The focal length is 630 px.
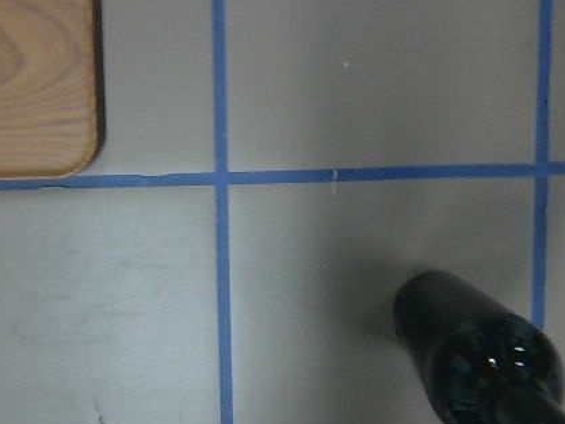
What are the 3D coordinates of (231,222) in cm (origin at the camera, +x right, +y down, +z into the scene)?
(-4.0, 0.8, 48.6)

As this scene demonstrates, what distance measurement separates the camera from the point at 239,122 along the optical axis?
48.0cm

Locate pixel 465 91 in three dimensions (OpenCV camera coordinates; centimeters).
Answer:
(13.7, -9.0, 47.4)

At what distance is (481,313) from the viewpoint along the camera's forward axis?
1.167ft

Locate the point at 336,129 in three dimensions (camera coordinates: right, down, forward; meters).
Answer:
(0.041, -0.063, 0.479)

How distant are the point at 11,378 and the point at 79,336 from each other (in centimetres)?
6.7

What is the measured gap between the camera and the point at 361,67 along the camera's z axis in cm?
47.4

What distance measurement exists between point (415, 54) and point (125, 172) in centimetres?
23.8

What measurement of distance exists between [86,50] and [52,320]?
0.214 meters

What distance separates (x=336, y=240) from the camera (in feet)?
1.593

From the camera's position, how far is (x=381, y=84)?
0.475 metres

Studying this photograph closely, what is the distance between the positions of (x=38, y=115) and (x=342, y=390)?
0.320 meters

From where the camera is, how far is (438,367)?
33.8 centimetres

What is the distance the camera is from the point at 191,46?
47.6cm

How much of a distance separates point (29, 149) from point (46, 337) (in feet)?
0.496

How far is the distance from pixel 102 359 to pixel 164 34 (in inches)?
10.27

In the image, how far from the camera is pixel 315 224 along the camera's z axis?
1.591ft

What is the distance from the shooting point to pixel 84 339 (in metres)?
0.497
